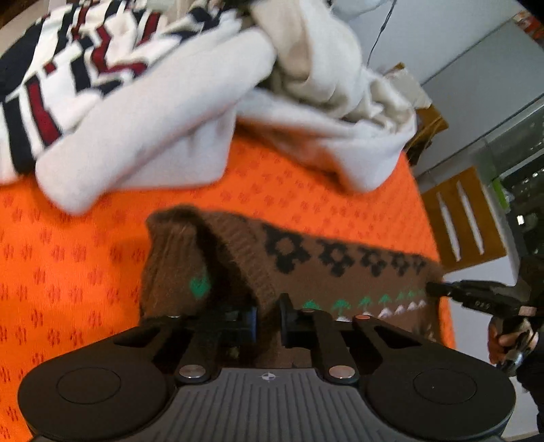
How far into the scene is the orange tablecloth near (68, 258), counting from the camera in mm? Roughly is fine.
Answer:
Relative to the camera, the orange tablecloth near (68, 258) sits at a depth of 136 millimeters.
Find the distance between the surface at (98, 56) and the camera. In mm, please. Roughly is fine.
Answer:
The depth at the surface at (98, 56) is 164 millimeters.
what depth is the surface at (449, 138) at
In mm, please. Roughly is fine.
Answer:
The camera is separated from the surface at (449, 138) by 982 millimeters.
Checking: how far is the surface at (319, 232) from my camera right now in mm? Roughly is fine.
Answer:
The depth of the surface at (319, 232) is 275 millimeters.
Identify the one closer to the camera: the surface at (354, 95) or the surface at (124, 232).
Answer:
In this photo, of the surface at (354, 95) and the surface at (124, 232), the one closer to the camera is the surface at (124, 232).
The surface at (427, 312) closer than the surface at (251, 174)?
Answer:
Nope.
